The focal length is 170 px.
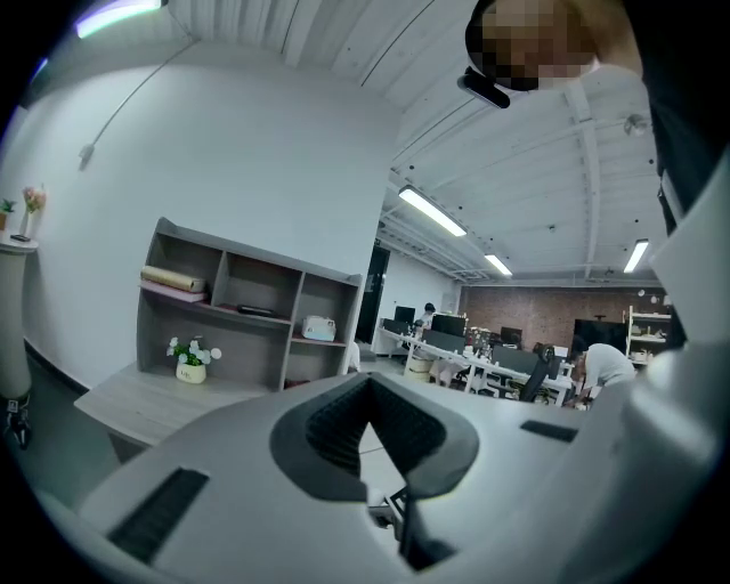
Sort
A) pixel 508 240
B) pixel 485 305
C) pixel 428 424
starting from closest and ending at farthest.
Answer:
pixel 428 424
pixel 508 240
pixel 485 305

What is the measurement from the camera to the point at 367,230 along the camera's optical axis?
0.895 meters

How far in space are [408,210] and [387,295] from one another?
194.2 cm

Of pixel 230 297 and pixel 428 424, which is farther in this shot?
pixel 230 297

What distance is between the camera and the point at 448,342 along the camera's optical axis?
2251mm

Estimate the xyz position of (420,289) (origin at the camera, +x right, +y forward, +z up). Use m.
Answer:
(1.440, 4.305, 0.061)

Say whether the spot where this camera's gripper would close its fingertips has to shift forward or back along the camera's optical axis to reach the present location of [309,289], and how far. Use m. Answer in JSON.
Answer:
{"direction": "forward", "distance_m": 0.649}

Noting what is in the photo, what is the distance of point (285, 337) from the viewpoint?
705 mm

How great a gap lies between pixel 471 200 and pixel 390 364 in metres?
3.282

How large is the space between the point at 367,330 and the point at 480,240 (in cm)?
300.3

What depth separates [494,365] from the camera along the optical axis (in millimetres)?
1608

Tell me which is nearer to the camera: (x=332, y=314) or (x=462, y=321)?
(x=332, y=314)

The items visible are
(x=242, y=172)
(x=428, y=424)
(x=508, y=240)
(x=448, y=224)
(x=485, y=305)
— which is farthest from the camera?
(x=485, y=305)

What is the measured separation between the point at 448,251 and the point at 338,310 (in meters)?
3.458

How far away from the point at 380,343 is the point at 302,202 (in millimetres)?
3470

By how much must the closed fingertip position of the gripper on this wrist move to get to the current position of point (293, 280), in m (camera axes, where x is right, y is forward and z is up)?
(-0.322, 0.611, 0.104)

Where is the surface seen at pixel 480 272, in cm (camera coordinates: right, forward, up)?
(306.5, 400.1, 51.6)

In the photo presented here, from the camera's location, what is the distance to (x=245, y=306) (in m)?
0.581

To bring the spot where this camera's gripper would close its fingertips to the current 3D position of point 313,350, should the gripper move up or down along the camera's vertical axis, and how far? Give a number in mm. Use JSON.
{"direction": "down", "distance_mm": 227}

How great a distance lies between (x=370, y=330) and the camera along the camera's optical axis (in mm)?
3765

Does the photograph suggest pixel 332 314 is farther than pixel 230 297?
Yes

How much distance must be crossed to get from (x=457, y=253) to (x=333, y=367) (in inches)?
152.15

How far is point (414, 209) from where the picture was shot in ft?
8.100

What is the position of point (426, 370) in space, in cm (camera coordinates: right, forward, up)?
(105.9, 271.0, -136.4)

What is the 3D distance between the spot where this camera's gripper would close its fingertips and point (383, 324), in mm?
3671

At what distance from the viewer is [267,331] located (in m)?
0.668

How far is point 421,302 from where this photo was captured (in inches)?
170.22
